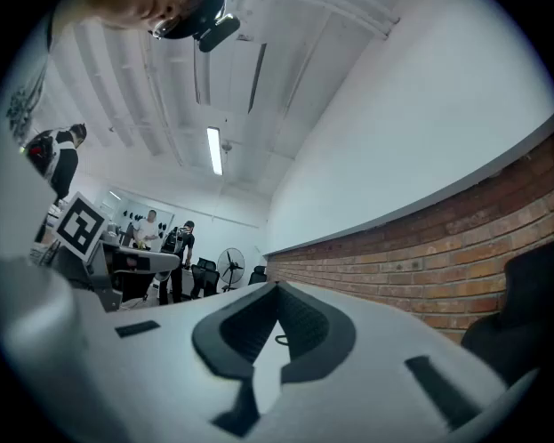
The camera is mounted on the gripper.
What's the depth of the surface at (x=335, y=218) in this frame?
The camera is 35 in from the surface at (x=335, y=218).
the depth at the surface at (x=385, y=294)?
20 in.
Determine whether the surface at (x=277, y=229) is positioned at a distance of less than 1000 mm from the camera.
No
